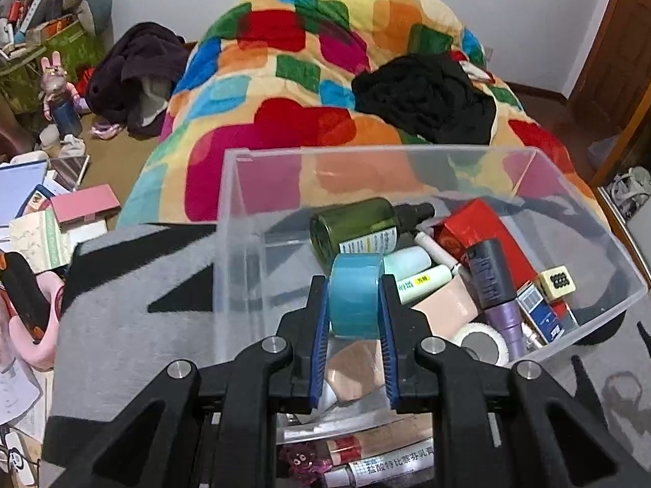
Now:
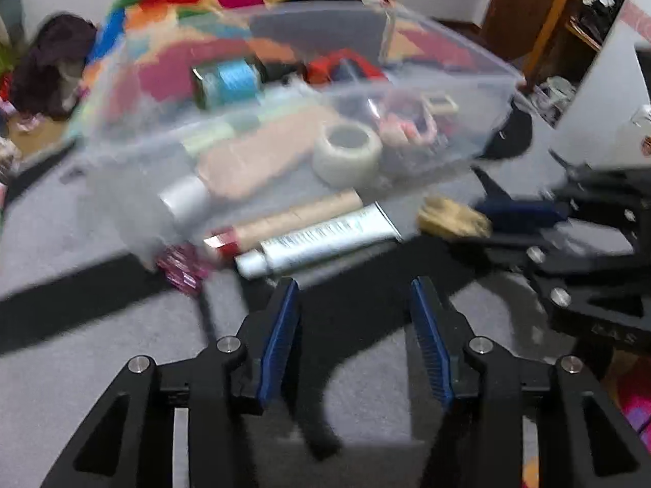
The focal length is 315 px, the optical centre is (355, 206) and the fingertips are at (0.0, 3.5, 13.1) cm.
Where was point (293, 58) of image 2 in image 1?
[420, 194]
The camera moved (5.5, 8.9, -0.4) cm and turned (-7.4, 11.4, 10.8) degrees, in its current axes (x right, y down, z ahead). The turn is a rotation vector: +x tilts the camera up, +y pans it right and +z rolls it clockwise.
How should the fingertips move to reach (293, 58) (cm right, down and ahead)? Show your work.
In image 1: (420, 194)
Lens distortion: too large to triangulate
Depth ≈ 25.5 cm
Right of the camera ≈ -5.6 cm
Down from the camera ≈ -13.2 cm
Offset = (right, down, depth) − fingertips = (-5.6, -13.2, 25.5) − (0.0, 3.5, 13.1) = (-5.6, -16.7, 12.4) cm
Between the fingers? no
